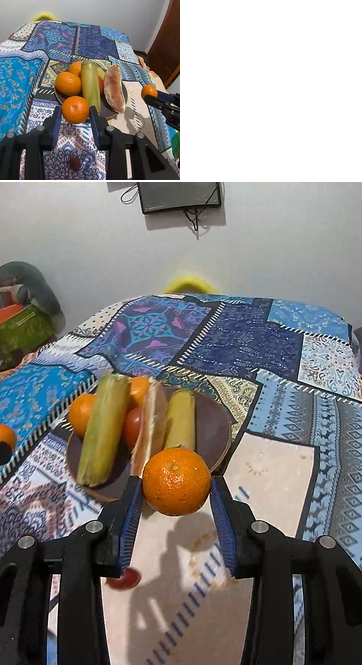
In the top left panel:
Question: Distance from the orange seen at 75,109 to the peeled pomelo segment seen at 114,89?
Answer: It comes to 13.1 cm.

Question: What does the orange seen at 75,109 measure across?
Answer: Somewhere near 3.2 cm.

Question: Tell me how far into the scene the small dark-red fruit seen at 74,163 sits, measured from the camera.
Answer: Roughly 13.8 cm.

